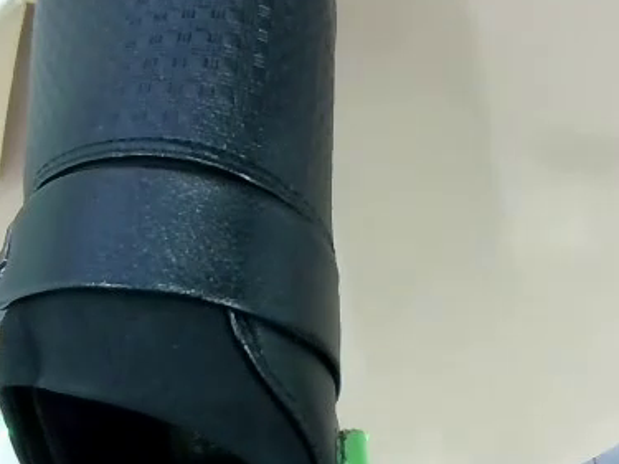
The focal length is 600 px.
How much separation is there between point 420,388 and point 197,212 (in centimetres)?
30.9

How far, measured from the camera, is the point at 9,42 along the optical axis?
0.276 meters

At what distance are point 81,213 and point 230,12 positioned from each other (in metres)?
0.047

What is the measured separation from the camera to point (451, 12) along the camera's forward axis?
1.005 ft

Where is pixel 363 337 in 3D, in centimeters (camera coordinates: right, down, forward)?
(3.5, 6.6, 37.2)

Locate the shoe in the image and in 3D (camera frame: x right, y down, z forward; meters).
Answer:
(187, 121), at (-0.021, -0.019, 0.101)

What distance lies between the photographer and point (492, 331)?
0.350m

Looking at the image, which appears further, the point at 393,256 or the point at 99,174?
the point at 393,256

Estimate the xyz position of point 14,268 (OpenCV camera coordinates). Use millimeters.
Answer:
(-53, 6, 98)

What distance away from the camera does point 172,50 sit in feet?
0.339

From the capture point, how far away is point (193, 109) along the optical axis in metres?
0.102

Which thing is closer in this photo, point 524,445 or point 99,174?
point 99,174

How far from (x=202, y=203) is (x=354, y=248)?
26.4 centimetres

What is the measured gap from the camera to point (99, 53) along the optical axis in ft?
0.346

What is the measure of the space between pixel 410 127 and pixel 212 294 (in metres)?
0.257

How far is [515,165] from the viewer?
0.321 m

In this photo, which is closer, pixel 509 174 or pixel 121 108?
pixel 121 108

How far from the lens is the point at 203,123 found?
10.2 centimetres
